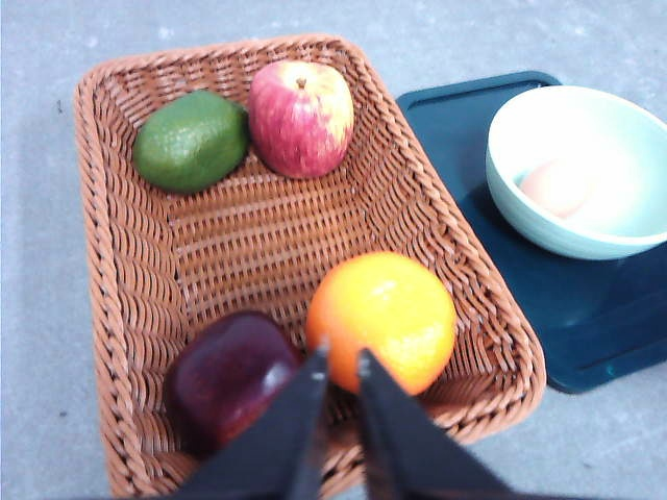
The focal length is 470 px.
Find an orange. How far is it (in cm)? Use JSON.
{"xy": [380, 302], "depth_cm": 22.7}
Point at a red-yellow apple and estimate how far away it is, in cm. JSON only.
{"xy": [299, 101], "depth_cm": 28.9}
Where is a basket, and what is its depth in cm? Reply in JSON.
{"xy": [253, 242], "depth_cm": 31.3}
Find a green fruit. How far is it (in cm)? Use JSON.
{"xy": [191, 143], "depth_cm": 29.0}
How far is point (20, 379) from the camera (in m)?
0.264
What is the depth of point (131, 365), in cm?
21.3
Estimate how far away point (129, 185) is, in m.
0.291
